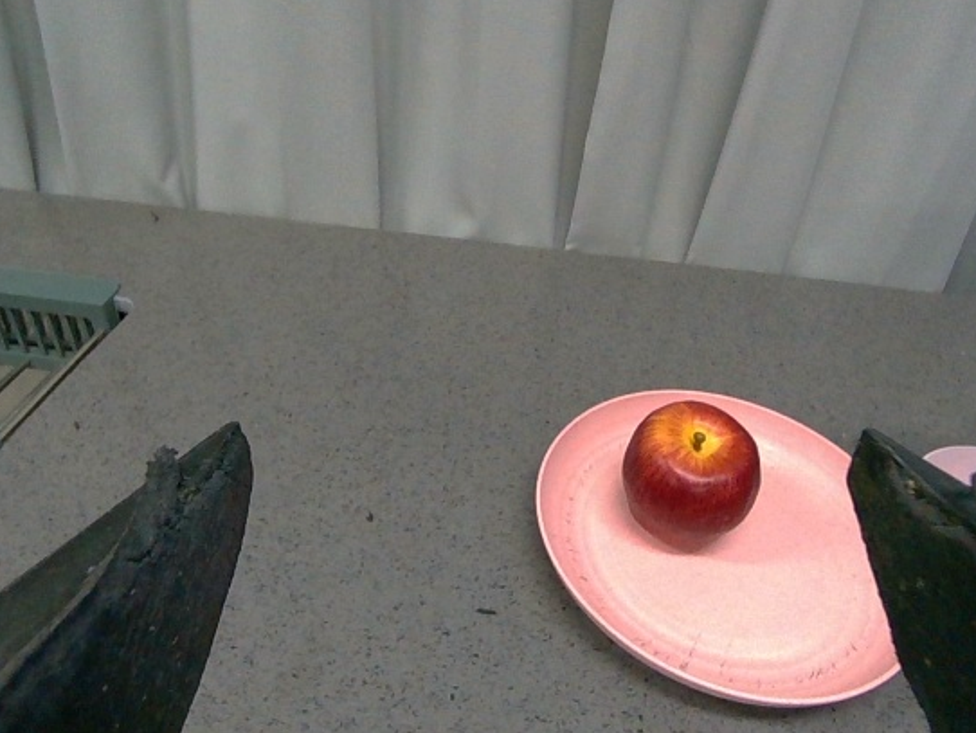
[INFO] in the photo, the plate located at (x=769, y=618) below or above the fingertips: below
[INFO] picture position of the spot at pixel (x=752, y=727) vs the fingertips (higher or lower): lower
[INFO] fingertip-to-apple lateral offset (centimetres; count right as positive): 11.0
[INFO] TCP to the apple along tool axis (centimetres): 22.3
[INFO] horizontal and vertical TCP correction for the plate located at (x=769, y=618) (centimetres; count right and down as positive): (15.3, 27.8)
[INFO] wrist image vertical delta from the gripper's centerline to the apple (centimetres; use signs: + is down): 21.1
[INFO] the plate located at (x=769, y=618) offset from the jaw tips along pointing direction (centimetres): 18.3
